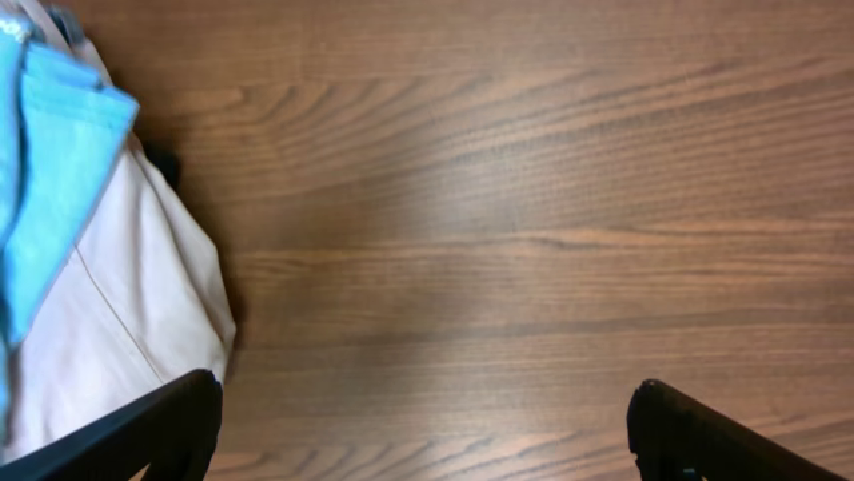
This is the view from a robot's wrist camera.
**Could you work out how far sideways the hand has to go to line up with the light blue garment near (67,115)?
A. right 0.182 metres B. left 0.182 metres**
B. left 0.182 metres

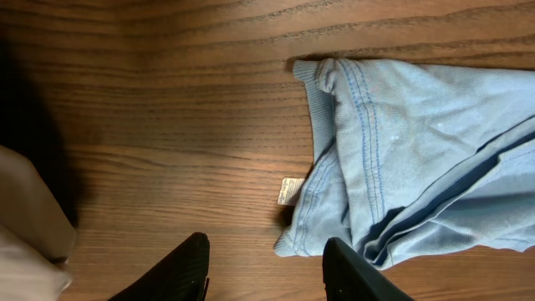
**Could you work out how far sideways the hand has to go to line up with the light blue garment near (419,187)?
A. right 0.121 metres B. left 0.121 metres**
A. right 0.121 metres

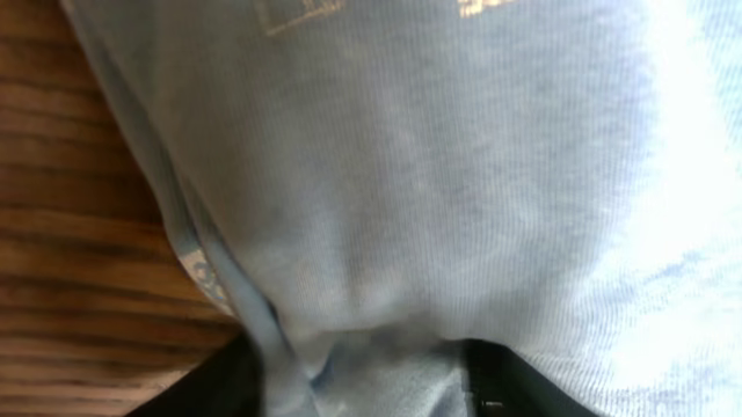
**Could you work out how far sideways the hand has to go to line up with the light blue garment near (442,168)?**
right 0.015 metres

